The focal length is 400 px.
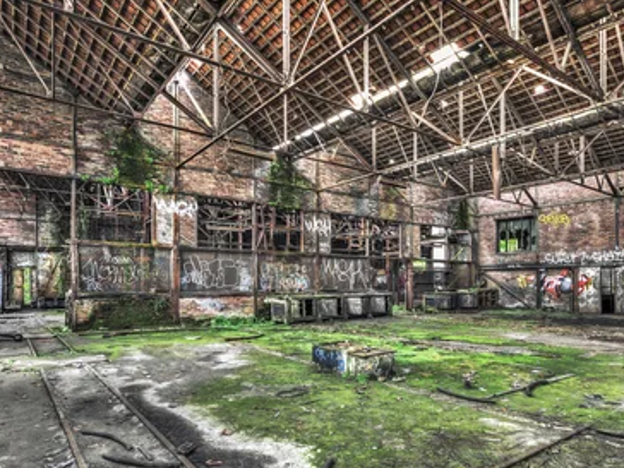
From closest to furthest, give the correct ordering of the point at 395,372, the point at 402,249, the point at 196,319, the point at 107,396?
the point at 107,396, the point at 395,372, the point at 196,319, the point at 402,249

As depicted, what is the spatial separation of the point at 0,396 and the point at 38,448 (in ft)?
7.01

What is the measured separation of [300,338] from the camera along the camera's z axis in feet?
31.9

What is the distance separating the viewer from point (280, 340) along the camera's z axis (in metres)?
9.43

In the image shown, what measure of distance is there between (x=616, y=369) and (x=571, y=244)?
540 inches

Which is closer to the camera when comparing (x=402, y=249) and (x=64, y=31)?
(x=64, y=31)

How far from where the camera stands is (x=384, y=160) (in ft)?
60.7

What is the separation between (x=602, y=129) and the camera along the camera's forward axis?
39.1 ft

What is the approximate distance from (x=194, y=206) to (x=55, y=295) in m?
10.00

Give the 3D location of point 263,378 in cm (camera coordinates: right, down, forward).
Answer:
(-67, 208, 560)

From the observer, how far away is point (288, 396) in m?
4.66

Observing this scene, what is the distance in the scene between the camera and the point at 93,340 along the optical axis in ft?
31.7

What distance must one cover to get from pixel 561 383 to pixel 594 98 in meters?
6.60

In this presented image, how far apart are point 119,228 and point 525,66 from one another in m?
18.7

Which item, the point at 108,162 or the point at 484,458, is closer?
the point at 484,458

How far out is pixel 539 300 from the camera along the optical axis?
18.2m

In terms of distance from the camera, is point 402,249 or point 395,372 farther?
point 402,249

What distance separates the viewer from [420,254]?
20930 millimetres

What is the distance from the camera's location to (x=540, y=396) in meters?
4.46

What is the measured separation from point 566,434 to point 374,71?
10774 mm

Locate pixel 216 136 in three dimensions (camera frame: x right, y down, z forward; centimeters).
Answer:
(-235, -240, 1045)

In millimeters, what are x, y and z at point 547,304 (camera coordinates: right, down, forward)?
(11031, 3345, 17841)

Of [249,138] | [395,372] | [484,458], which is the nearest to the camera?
[484,458]
